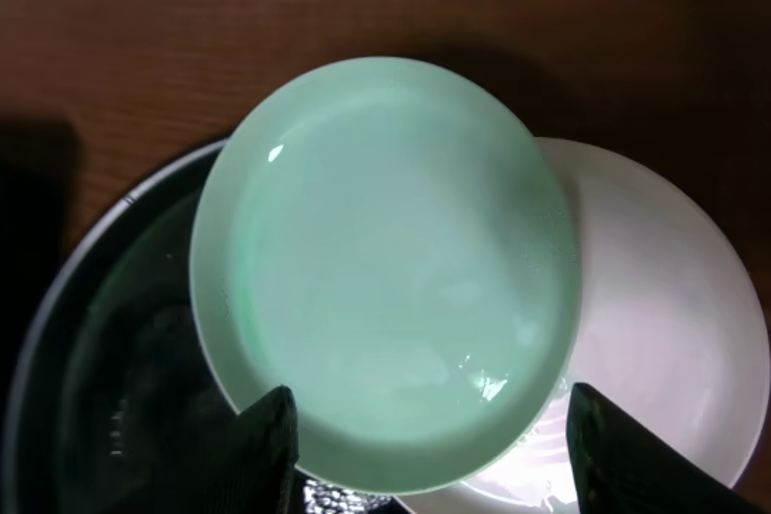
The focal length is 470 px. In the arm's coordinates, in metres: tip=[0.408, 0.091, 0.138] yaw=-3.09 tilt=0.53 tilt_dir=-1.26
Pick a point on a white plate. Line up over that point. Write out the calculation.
White plate: pixel (671, 350)
Spot straight below the gripper: (466, 347)
Offset right in the picture ≈ 0.089 m
Offset up in the picture ≈ 0.004 m
Picture right, in the arm's axes = (cos(yaw), sin(yaw)) = (cos(-3.09), sin(-3.09)) = (-0.999, -0.052)
Picture up, in the arm's axes = (-sin(yaw), cos(yaw)) = (0.052, -0.999)
Move = offset right · picture right + offset up · picture up = 0.089 · (-0.999, -0.052) + 0.004 · (0.052, -0.999) = (-0.089, -0.009) m
New position = tip + move = (0.408, 0.091) + (-0.089, -0.009) = (0.319, 0.082) m
Distance to move = √((-0.089)² + (-0.009)²) = 0.089 m
Lined up before moving (within 0.02 m)? 0.089 ≥ 0.02, so no
